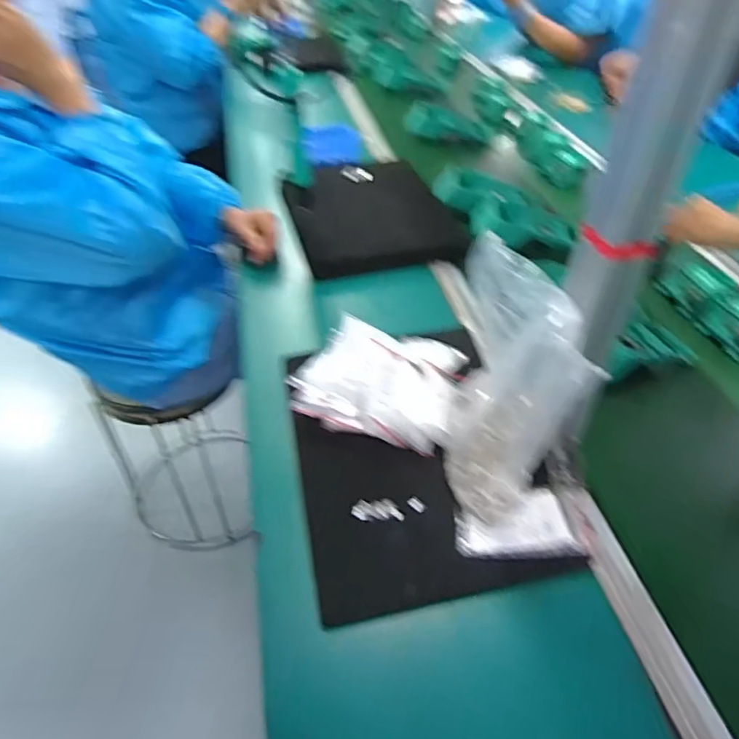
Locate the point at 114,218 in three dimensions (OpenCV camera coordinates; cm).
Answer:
(-32.2, -19.0, 71.8)

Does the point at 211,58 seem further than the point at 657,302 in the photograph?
Yes

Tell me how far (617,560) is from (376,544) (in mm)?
221

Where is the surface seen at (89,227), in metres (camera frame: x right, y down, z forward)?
(-0.356, -0.180, 0.719)

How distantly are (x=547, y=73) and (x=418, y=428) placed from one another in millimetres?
1515

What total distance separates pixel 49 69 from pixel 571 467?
817 millimetres

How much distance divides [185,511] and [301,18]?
5.237 feet

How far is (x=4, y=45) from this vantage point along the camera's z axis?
2.264ft

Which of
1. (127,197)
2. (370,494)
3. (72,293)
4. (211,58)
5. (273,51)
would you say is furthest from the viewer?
(273,51)

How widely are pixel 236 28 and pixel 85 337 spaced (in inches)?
49.79

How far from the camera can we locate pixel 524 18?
1729mm

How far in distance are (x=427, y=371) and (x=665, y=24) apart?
1.201 ft

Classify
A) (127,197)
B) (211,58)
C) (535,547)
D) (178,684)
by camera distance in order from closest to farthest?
(535,547)
(127,197)
(211,58)
(178,684)

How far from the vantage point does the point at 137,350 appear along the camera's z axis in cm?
89.8

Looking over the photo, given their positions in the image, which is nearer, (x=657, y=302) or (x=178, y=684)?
(x=657, y=302)

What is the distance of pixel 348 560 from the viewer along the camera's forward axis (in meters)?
0.507

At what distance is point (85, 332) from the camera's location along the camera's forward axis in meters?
0.883

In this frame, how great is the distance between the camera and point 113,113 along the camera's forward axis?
922mm

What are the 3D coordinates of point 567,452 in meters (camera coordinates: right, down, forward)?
(0.203, 0.085, 0.564)

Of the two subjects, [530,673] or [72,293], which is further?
[72,293]

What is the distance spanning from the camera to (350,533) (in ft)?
1.721

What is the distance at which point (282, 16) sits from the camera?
1792mm

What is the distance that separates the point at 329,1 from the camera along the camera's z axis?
7.555 ft
